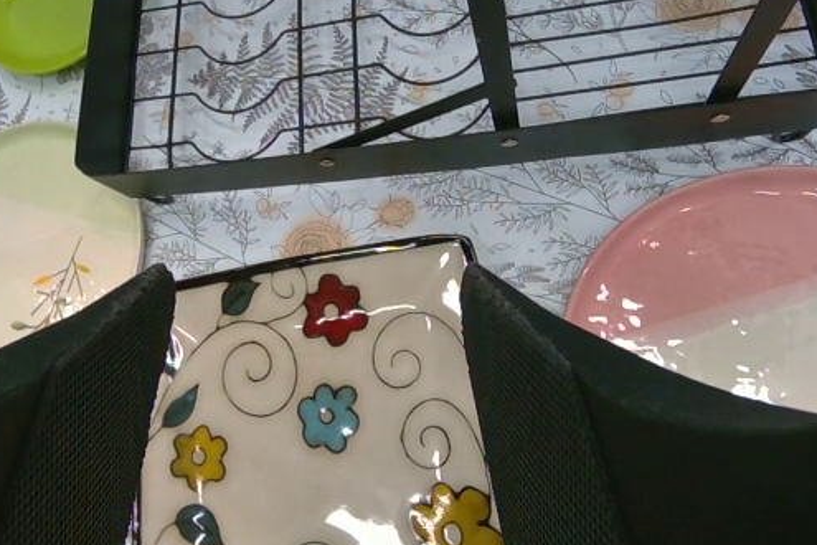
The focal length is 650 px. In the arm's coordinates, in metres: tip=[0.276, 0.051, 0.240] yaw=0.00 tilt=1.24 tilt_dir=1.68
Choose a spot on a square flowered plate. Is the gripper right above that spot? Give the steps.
Square flowered plate: at (314, 456)
Where the gripper would land: (440, 365)
Offset right in the picture ≈ -0.071 m
Offset up in the picture ≈ -0.046 m
Picture right, in the arm's axes = (cos(yaw), sin(yaw)) = (cos(0.00), sin(0.00)) = (1.000, 0.000)
Picture up, in the arm's axes = (-sin(yaw), cos(yaw)) = (0.000, 1.000)
Move = offset right * picture right + offset up * picture up = -0.071 * (1.000, 0.000) + (-0.046) * (0.000, 1.000) = (-0.071, -0.046) m
Goal = tip + move = (0.276, 0.051) + (-0.071, -0.046) = (0.205, 0.005) m
Length of the move = sqrt((-0.071)^2 + (-0.046)^2) = 0.085 m
Lined up (within 0.02 m)? 0.085 >= 0.02, so no
